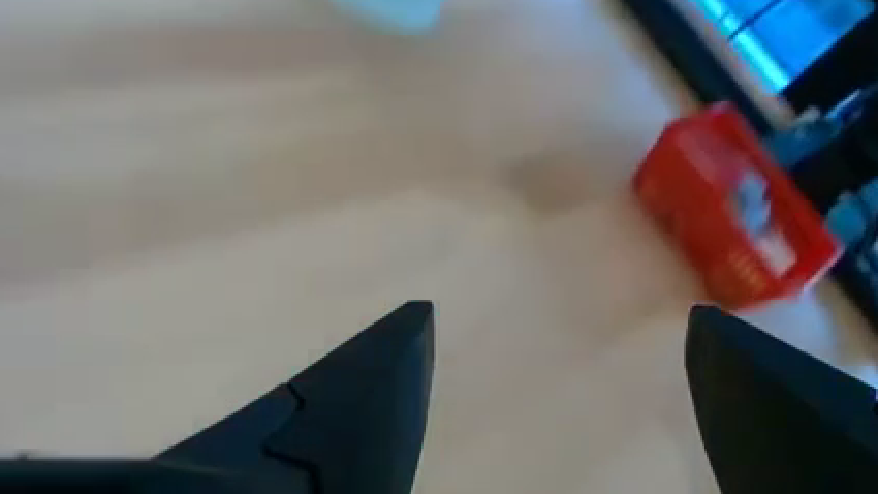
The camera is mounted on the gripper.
Query: how far is the red bin at pixel 734,209 in front of gripper along the direction its pointing
A) 353 mm B) 238 mm
Result: A) 353 mm
Query: The red bin at pixel 734,209, left or right of the fingertips, and how much?
A) left 158 mm B) right 158 mm
Result: B) right 158 mm
